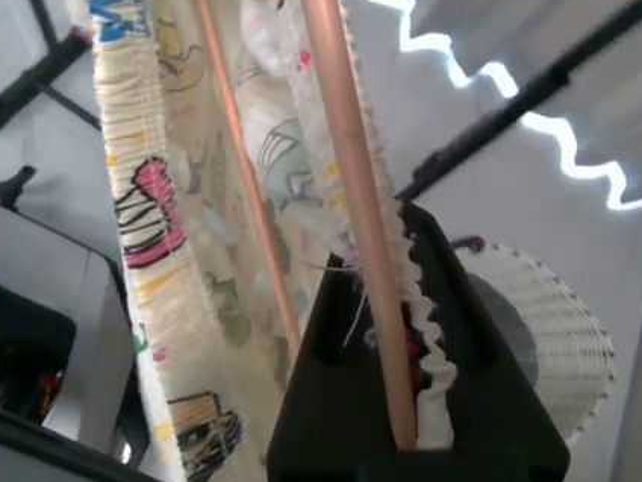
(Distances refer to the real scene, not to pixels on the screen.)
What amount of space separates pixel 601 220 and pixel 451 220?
48.4 centimetres

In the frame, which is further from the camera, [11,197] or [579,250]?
[579,250]

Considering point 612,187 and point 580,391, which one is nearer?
point 580,391

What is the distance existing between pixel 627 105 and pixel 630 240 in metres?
0.411

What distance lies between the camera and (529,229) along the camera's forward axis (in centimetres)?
130.4

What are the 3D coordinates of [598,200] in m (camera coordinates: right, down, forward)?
(0.810, -0.117, 1.375)

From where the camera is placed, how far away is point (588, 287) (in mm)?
1314

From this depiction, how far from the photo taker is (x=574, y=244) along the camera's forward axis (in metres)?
1.333

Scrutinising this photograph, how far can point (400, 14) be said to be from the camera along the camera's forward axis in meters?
1.311

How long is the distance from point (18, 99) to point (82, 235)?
1.005 feet

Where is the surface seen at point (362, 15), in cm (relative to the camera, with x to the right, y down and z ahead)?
(11.3, -60.7, 129.6)

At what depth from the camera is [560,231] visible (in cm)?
133.0

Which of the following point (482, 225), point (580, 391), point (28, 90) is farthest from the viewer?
point (482, 225)

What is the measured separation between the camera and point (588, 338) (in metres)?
0.759

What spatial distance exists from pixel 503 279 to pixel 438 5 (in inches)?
31.08

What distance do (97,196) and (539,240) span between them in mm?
1098

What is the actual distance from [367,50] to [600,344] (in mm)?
921

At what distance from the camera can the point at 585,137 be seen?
1.351m

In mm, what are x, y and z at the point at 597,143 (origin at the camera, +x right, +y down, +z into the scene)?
(789, -279, 1342)

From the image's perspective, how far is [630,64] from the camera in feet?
3.575

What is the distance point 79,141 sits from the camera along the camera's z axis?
1.024 metres

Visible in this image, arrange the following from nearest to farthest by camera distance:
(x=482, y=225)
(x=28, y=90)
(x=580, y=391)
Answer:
(x=580, y=391), (x=28, y=90), (x=482, y=225)
